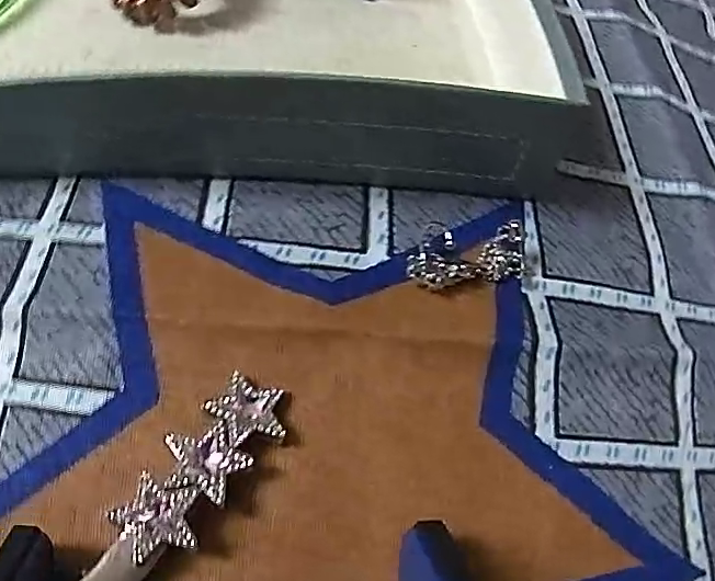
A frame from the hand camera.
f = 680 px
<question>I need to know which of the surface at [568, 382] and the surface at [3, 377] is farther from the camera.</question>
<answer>surface at [568, 382]</answer>
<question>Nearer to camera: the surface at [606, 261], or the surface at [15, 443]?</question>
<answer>surface at [15, 443]</answer>
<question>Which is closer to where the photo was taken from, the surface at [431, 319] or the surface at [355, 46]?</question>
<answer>surface at [431, 319]</answer>
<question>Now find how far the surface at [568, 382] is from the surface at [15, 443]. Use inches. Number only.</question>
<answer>4.8</answer>
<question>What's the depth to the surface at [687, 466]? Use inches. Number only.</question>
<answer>5.6</answer>
